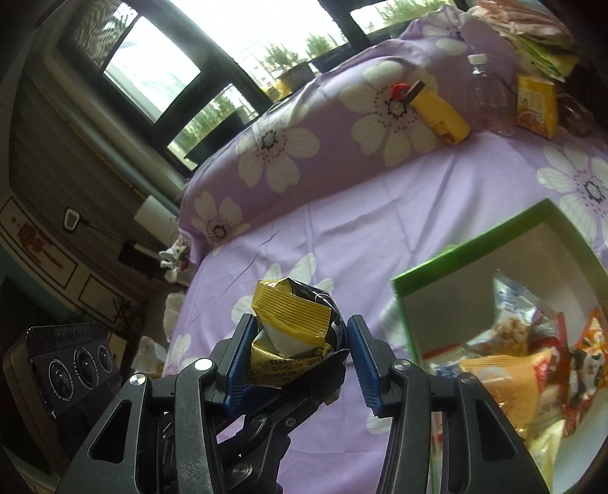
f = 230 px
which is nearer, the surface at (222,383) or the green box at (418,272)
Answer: surface at (222,383)
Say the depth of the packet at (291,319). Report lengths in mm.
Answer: 100
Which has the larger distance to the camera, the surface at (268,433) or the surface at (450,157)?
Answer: surface at (450,157)
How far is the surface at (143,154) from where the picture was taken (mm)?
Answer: 1049
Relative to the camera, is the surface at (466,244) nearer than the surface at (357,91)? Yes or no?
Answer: yes
